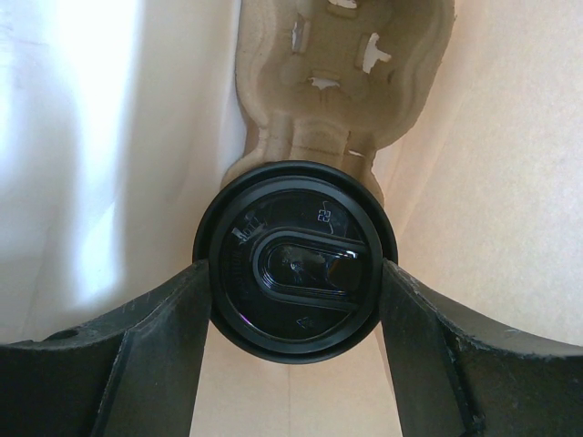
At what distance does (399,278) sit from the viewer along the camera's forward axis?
118 millimetres

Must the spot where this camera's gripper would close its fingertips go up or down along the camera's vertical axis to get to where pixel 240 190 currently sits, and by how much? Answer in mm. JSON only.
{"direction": "up", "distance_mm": 30}

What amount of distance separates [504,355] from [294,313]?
0.285 ft

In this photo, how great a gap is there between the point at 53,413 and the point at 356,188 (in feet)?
0.34

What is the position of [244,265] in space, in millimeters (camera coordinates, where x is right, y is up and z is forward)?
(-20, -15, 133)

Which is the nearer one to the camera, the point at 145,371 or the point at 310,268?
the point at 145,371

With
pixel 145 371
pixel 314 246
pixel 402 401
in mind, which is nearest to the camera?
pixel 145 371

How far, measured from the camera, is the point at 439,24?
0.412 ft

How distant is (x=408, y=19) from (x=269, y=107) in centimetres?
6.2

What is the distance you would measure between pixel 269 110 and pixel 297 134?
15 millimetres

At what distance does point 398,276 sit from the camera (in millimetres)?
120

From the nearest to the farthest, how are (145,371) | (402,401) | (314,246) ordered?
(145,371) → (402,401) → (314,246)

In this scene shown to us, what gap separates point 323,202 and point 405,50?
0.07 meters

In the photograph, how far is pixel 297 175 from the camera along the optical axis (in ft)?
0.43

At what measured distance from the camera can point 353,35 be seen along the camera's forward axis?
13.9 centimetres

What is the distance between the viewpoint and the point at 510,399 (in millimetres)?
57

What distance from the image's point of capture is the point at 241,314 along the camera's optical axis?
13.4 centimetres

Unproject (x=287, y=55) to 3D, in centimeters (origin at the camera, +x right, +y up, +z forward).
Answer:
(-0.4, 6.6, 14.1)

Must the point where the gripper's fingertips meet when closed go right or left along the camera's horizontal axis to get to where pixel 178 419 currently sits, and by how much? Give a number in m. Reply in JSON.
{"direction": "left", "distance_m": 0.032}

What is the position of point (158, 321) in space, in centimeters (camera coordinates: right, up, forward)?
(-3.4, -2.3, 8.6)

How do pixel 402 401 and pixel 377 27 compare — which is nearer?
pixel 402 401

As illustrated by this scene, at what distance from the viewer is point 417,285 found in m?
0.11

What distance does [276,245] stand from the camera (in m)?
0.13

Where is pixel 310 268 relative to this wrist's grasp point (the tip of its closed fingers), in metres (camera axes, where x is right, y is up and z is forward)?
(0.006, 0.002, -0.017)

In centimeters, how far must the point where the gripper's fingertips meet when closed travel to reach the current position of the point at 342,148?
5.3

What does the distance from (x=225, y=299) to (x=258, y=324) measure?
15 mm

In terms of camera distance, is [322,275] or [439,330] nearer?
[439,330]
